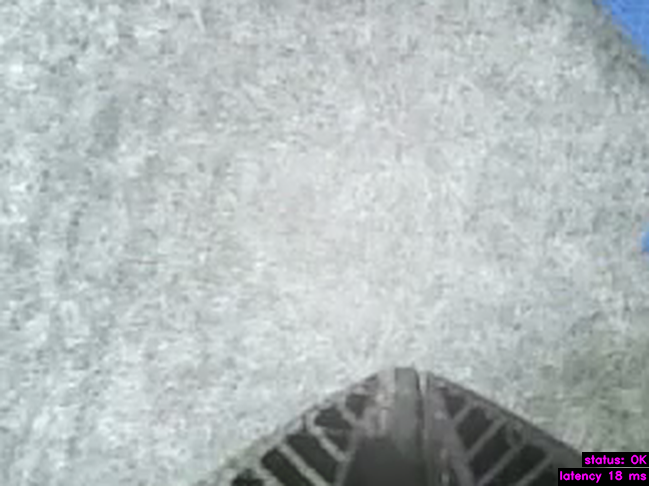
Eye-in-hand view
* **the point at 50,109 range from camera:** 0.17 m
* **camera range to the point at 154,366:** 0.15 m
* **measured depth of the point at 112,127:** 0.16 m
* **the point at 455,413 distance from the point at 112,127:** 0.07 m
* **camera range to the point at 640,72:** 0.14 m
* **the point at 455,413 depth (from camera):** 0.12 m
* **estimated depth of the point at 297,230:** 0.15 m
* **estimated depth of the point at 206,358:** 0.15 m
